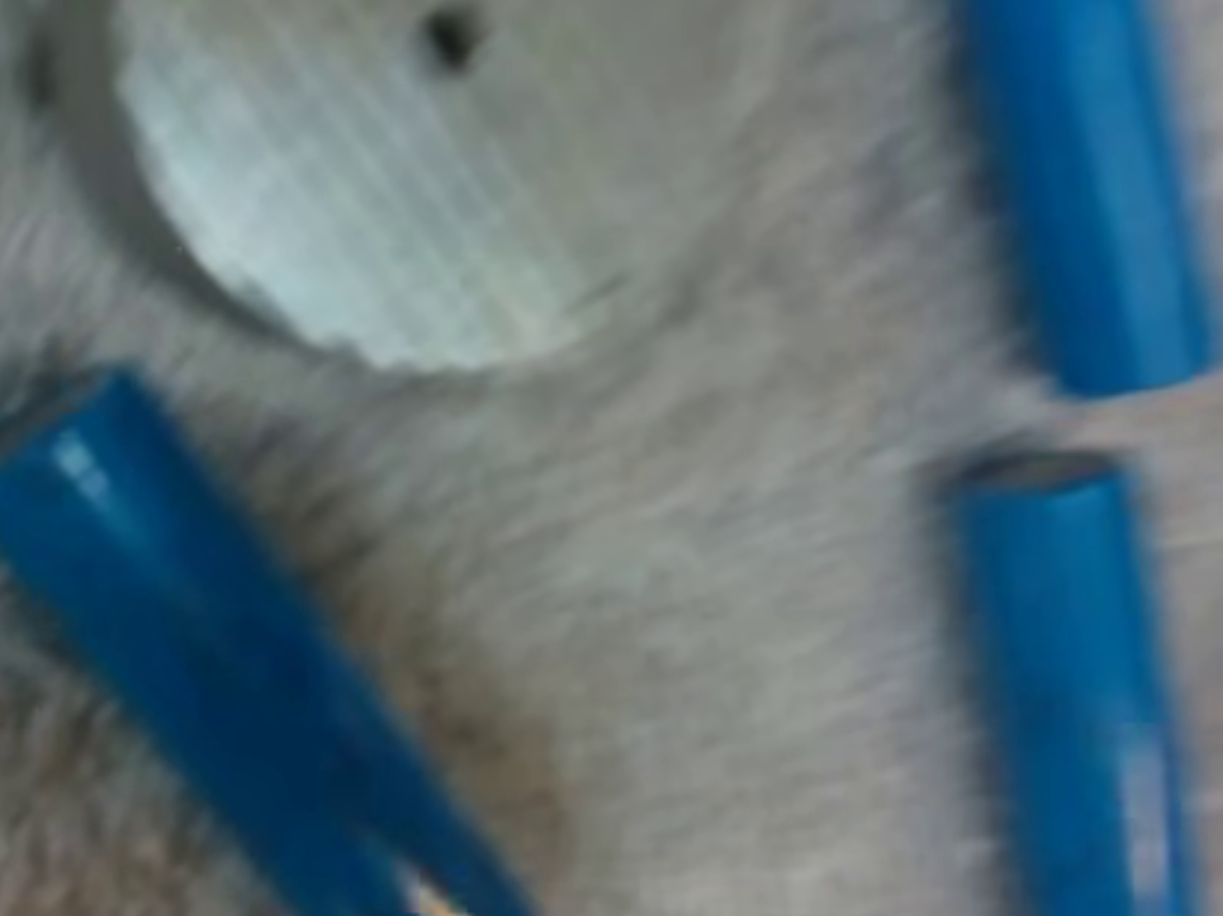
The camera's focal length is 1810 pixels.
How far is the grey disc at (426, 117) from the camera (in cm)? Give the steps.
Physical span ≈ 5.3 cm
Edge pixels: (63, 117), (742, 117)
Apparent span = 742 − 63 = 679 px
Distance from the camera = focal length × physical span / apparent span = 1810 × 5.3 / 679 = 14.1 cm
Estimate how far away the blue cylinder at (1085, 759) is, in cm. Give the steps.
Physical span ≈ 1.7 cm
Edge pixels: (1007, 774), (1180, 743)
Apparent span = √((1180 − 1007)² + (774 − 743)²) = 176 px
Distance from the camera = focal length × physical span / apparent span = 1810 × 1.7 / 176 = 17.5 cm
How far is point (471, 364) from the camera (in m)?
0.137
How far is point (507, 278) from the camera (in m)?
0.137
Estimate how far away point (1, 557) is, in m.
0.142
